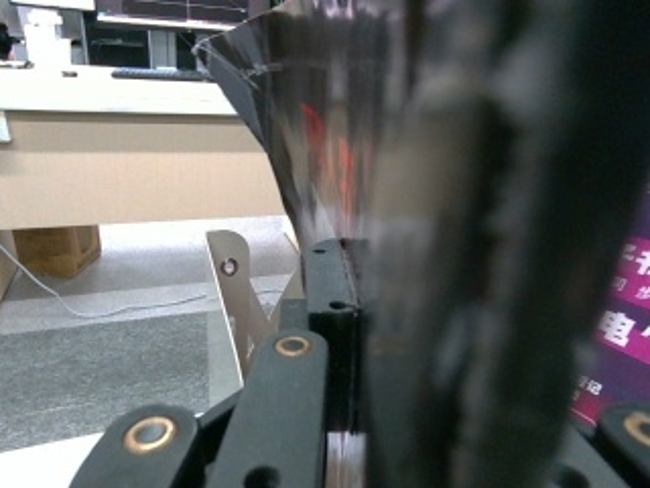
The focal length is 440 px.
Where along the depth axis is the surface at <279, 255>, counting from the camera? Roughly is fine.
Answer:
81 inches
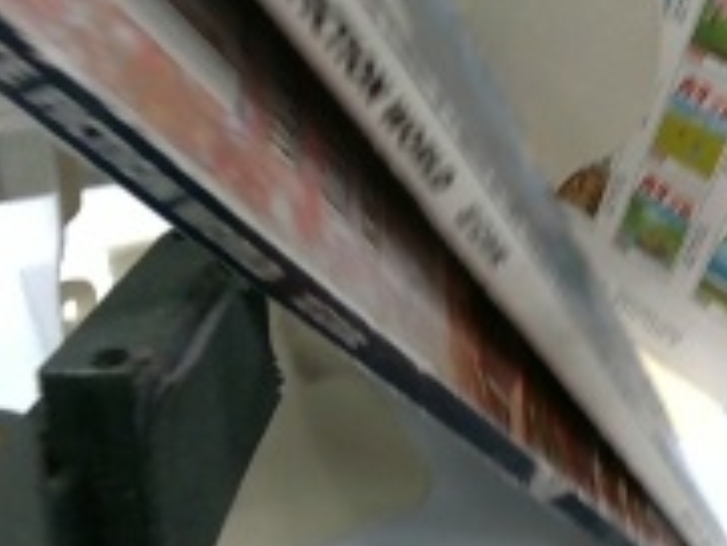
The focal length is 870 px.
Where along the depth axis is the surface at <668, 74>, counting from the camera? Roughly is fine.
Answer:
10 inches
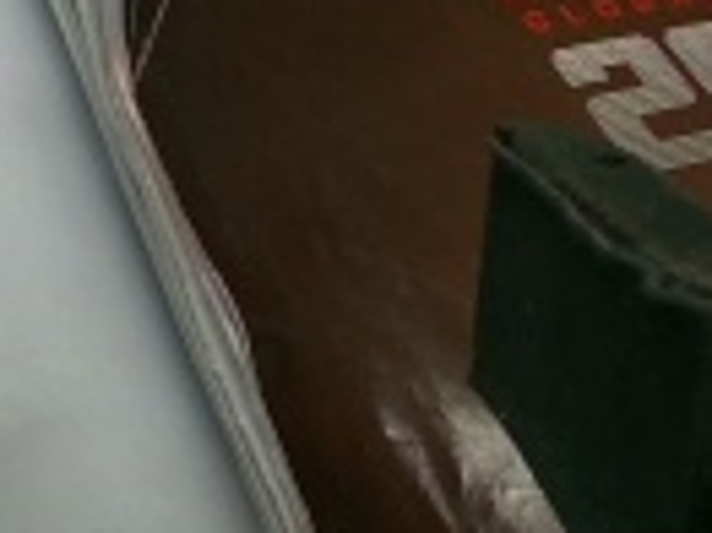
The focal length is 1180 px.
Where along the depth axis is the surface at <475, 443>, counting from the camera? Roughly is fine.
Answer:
5 inches
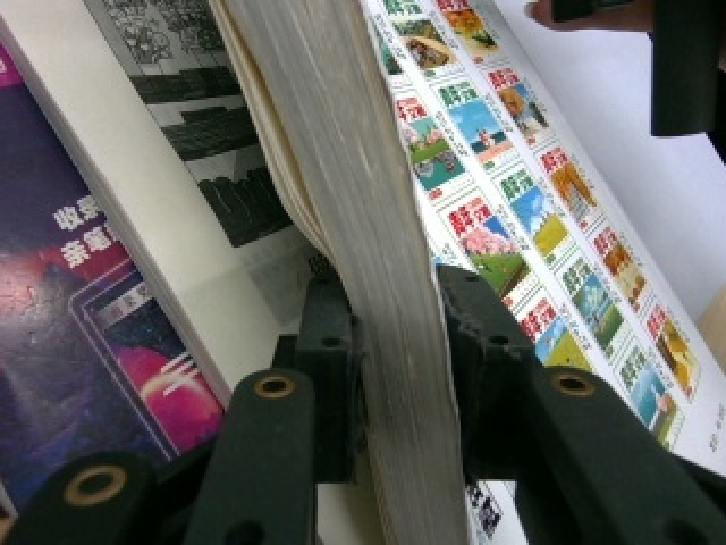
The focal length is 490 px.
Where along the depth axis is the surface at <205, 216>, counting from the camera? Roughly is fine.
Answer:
4 inches
